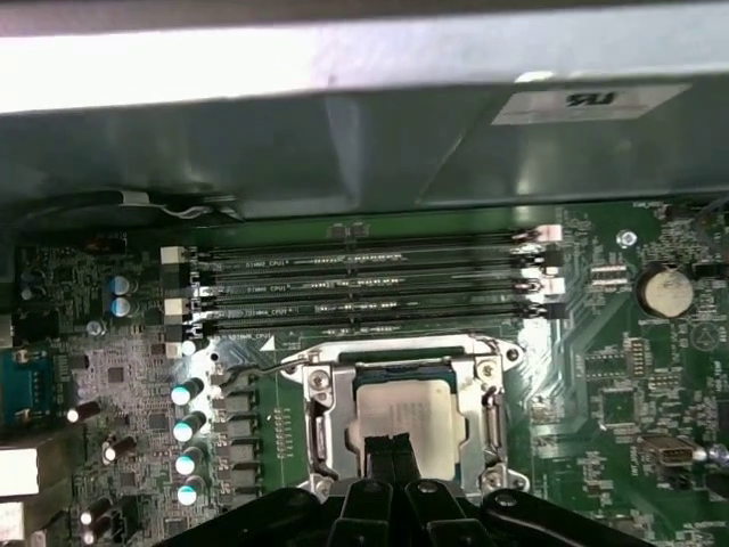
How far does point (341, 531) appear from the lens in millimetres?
87

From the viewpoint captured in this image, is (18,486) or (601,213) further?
(601,213)

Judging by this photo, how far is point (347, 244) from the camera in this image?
0.190m

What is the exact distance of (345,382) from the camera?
18.3 cm

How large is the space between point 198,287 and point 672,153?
165 millimetres

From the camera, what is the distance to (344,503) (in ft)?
0.333

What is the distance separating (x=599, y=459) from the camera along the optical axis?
0.631ft

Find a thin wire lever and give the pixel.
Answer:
(245,372)

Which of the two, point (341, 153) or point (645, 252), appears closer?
point (341, 153)

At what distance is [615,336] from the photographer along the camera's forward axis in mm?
192

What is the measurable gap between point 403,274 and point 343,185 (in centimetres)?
5.8

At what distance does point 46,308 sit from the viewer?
0.189 meters

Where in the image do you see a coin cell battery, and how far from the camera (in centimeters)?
(666, 291), 18.6 centimeters

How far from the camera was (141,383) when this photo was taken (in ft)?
0.627

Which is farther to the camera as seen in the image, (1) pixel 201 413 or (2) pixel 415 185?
(1) pixel 201 413

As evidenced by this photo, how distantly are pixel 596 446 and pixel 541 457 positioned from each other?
0.024m

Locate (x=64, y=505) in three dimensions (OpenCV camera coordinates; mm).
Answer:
(-123, 94, 185)

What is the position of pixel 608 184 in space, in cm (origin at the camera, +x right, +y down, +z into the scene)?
(9.2, -3.5, 16.8)

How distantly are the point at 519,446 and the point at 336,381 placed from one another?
0.084 meters

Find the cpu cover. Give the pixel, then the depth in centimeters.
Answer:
(337, 424), 18.2 centimeters
